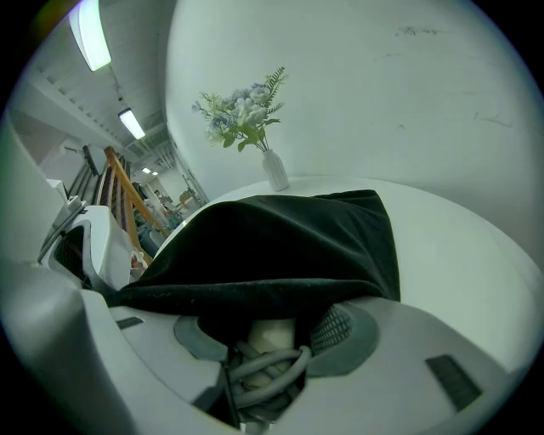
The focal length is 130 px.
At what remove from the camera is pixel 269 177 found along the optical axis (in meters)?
0.396

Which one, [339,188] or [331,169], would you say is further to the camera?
[331,169]

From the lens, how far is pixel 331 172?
36.0 cm

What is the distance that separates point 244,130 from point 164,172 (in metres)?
4.812

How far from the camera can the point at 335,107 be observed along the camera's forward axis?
0.232 m

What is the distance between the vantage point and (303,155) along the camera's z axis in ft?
1.287

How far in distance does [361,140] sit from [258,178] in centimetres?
52.7

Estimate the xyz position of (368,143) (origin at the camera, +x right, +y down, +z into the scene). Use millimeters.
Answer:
(220, -178, 233)

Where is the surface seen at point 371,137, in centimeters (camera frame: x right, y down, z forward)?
(22.1, -18.6, 21.9)

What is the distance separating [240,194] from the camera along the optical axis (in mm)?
540

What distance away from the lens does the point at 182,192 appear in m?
3.835

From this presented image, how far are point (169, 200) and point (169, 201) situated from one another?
0.280 feet

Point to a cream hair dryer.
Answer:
[272,337]

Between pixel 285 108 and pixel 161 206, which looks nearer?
pixel 285 108

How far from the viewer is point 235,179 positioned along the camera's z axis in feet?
2.962

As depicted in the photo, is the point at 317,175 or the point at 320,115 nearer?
the point at 320,115

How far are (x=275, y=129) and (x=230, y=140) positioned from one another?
0.226 meters

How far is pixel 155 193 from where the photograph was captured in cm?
318.2
